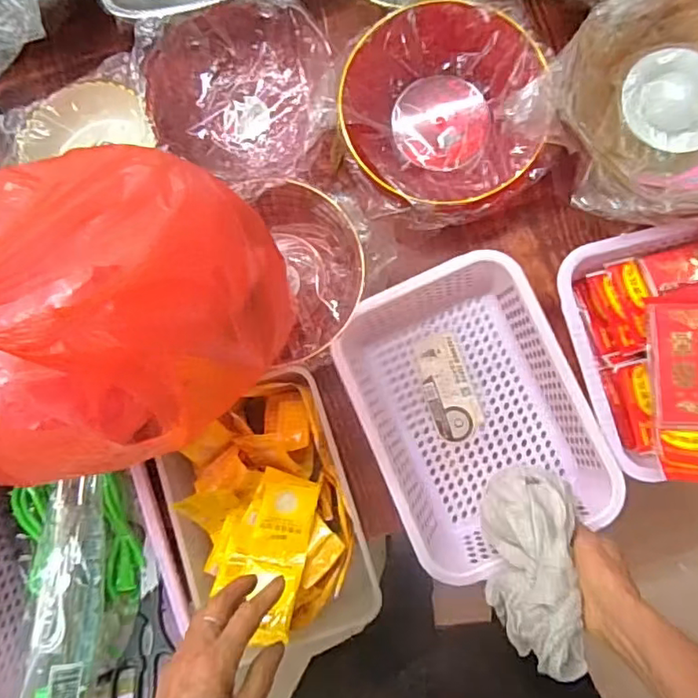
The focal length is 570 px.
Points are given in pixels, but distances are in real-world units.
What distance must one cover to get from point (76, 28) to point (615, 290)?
760mm

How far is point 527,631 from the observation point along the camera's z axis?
526 millimetres

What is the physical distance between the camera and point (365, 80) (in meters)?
0.65

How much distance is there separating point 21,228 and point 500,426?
52.3 centimetres

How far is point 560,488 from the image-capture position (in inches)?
22.55

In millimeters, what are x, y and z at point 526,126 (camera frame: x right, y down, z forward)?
(191, -239, 584)

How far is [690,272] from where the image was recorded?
61.2 cm

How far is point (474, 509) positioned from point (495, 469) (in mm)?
51

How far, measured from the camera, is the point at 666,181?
1.951 ft

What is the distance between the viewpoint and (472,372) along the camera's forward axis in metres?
0.68

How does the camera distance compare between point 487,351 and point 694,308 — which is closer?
point 694,308

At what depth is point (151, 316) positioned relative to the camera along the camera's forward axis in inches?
15.09

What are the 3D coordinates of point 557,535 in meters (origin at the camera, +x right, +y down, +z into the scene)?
(0.193, 0.169, 0.540)

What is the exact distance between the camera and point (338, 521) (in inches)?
25.15

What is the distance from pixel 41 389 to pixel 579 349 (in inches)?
20.04

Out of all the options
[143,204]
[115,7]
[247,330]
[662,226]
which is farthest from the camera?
[115,7]

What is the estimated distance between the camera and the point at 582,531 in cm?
55.0

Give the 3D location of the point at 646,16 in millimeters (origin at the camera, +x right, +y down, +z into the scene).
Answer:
(327, -364, 582)

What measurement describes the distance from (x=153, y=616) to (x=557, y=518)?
1.441ft

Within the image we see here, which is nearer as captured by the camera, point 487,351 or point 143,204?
point 143,204

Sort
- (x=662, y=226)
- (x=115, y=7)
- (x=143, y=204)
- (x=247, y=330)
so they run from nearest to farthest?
(x=143, y=204) < (x=247, y=330) < (x=662, y=226) < (x=115, y=7)

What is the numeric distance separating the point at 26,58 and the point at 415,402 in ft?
2.19

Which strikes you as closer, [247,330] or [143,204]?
[143,204]
